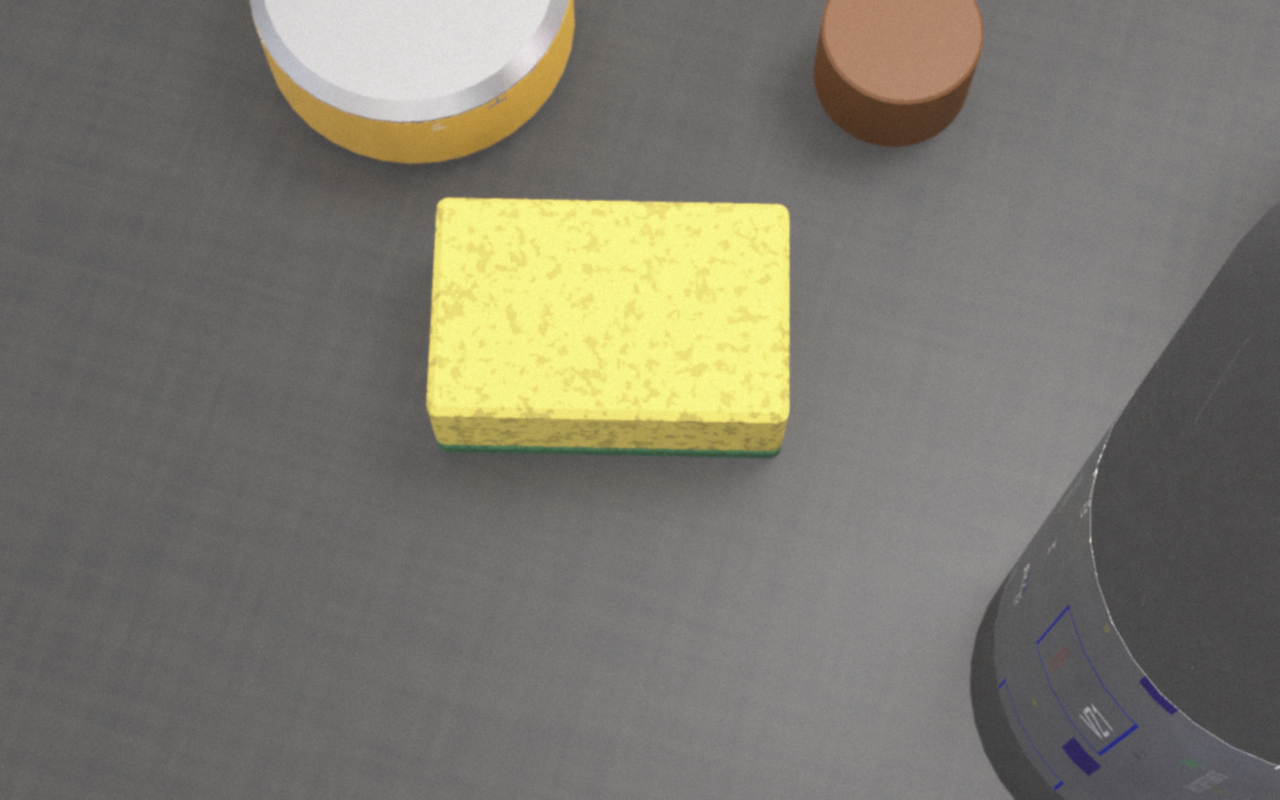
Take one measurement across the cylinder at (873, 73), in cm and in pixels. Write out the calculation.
Physical size: about 4.3 cm
Edges: (814, 73), (973, 73)
Size in the image = 973 - 814 = 159 px
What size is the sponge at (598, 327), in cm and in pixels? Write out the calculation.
Physical size: about 8.8 cm
Edges: (431, 324), (788, 331)
Size in the image = sqrt((788 - 431)^2 + (331 - 324)^2) = 357 px
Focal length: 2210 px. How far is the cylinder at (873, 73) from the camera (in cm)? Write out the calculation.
Depth = focal length * physical size / size in the image = 2210 * 4.3 / 159 = 59.8 cm
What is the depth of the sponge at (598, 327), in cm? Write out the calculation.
Depth = focal length * physical size / size in the image = 2210 * 8.8 / 357 = 54.5 cm
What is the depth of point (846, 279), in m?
0.59
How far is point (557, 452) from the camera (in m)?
0.57
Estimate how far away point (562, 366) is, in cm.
54.5
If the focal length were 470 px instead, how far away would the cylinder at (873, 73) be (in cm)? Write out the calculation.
Depth = focal length * physical size / size in the image = 470 * 4.3 / 159 = 12.7 cm
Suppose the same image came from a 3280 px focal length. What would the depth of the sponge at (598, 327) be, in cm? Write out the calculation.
Depth = focal length * physical size / size in the image = 3280 * 8.8 / 357 = 80.9 cm
